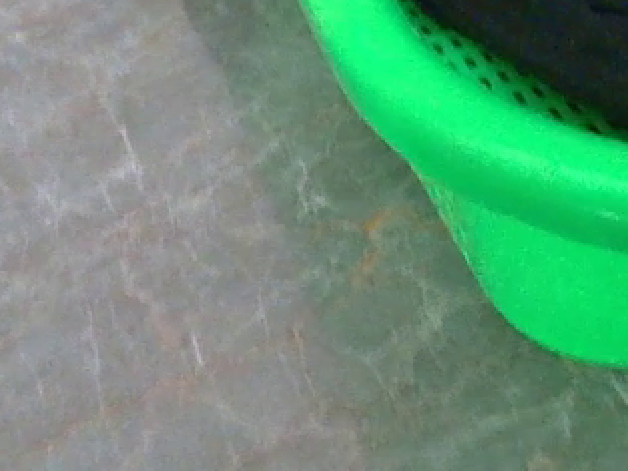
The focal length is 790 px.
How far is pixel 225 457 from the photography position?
0.602ft

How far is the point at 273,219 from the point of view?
0.755 ft

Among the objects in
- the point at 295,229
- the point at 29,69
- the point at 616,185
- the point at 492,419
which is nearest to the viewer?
the point at 616,185

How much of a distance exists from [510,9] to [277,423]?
0.484 feet

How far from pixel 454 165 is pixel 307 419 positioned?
97 millimetres

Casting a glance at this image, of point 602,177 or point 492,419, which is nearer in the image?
point 602,177

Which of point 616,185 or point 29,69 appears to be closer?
point 616,185

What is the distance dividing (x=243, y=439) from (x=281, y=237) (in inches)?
2.42

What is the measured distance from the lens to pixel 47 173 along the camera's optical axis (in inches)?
10.00

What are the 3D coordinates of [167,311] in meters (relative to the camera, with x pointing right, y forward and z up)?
(-0.038, 0.213, -0.020)

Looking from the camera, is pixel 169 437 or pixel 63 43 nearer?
pixel 169 437

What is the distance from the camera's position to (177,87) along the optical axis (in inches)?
10.86

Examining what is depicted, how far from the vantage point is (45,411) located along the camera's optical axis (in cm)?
19.8

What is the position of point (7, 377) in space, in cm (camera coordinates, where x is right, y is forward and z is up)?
(-7.6, 20.5, -3.6)

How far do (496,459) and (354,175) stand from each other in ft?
0.32

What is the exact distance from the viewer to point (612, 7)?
0.24 meters

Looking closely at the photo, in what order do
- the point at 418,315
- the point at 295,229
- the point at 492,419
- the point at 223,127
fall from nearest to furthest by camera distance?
the point at 492,419, the point at 418,315, the point at 295,229, the point at 223,127

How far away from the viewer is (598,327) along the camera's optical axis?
6.21 inches

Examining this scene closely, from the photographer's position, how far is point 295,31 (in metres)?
0.29

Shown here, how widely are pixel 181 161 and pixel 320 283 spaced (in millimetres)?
68

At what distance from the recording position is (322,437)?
184 mm

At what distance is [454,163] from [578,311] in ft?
0.20

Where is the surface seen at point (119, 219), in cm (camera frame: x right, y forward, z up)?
(-5.7, 23.8, 0.5)
